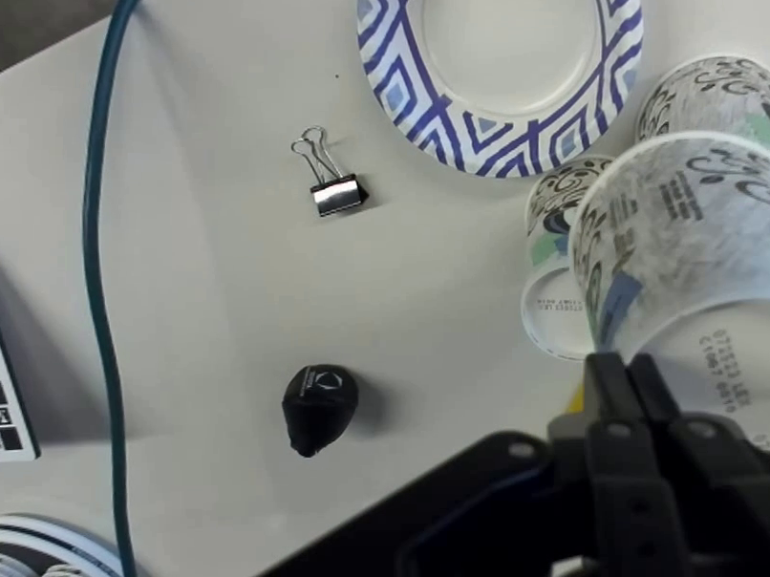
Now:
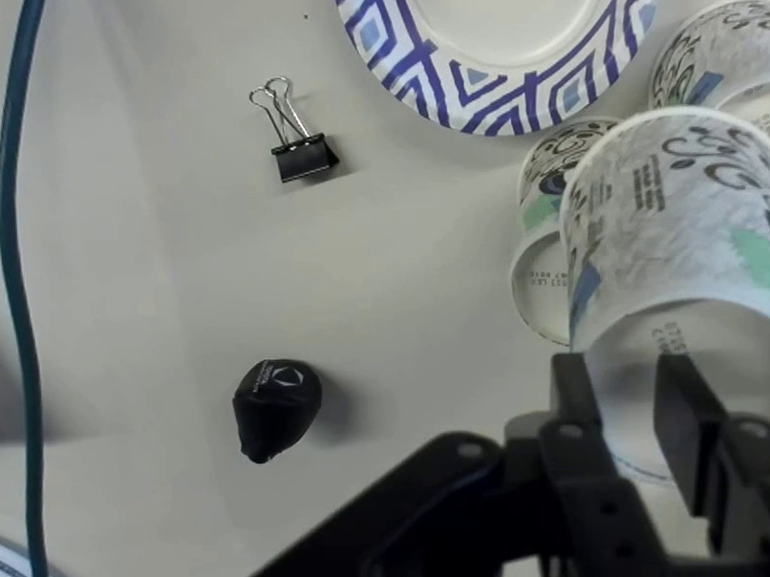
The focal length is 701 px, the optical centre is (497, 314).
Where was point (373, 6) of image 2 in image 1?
[396, 72]
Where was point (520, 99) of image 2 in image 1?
[524, 146]
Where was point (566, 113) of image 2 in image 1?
[564, 158]
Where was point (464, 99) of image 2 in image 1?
[477, 147]
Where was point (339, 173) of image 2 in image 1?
[368, 206]
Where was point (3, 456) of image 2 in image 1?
[75, 453]
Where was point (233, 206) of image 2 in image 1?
[277, 236]
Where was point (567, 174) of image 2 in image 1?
[568, 212]
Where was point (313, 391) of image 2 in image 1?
[351, 392]
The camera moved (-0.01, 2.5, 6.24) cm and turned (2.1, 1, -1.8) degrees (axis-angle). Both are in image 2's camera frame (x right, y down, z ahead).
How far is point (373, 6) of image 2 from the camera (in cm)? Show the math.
In image 1: (396, 72)
Lens distortion: small
Without the rotation = (396, 72) rotated by (-2.1, -1, 1.8) degrees = (392, 97)
Shift in y = 97 - 6 = 91 px
Pixels from centre = 97 - 314 = -217 px
Depth = (focal length × move down - pixels from centre × move ahead) / shift = (701 × 2.5 - (-217) × 6.24) / 91 = (1752.5 - (-1354.08)) / 91 = 3106.58 / 91 = 34.1 cm
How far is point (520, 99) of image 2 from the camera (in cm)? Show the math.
In image 1: (524, 146)
Lens distortion: small
Without the rotation = (524, 146) rotated by (-2.1, -1, 1.8) degrees = (516, 174)
Shift in y = 174 - 99 = 75 px
Pixels from centre = 174 - 314 = -140 px
Depth = (focal length × move down - pixels from centre × move ahead) / shift = (701 × 2.5 - (-140) × 6.24) / 75 = (1752.5 - (-873.6)) / 75 = 2626.1 / 75 = 35.0 cm
